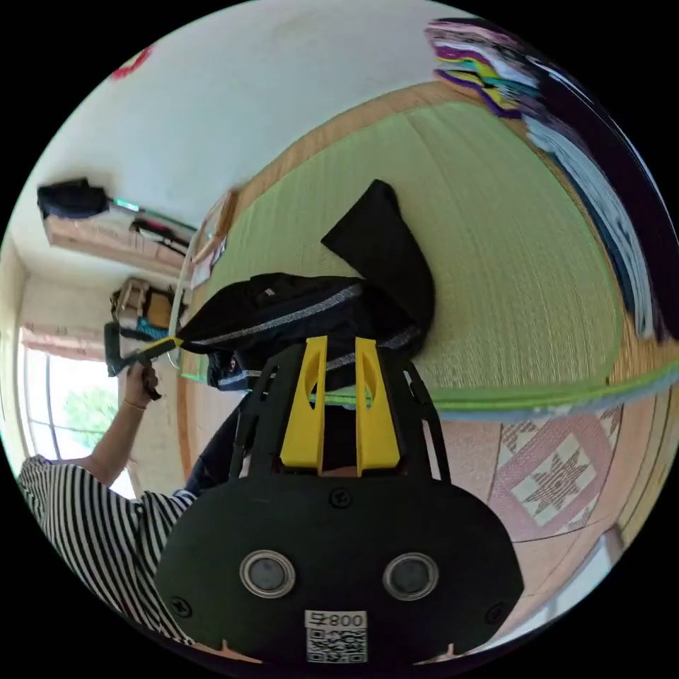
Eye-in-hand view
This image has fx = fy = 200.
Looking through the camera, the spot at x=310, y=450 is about 2.4 inches away.
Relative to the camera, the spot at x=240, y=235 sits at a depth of 26.2 inches.
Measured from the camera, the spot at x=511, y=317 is 7.7 inches away.
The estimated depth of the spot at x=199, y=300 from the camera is 33.1 inches.
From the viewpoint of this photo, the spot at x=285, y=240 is 18.6 inches away.
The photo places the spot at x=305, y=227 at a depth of 17.1 inches.
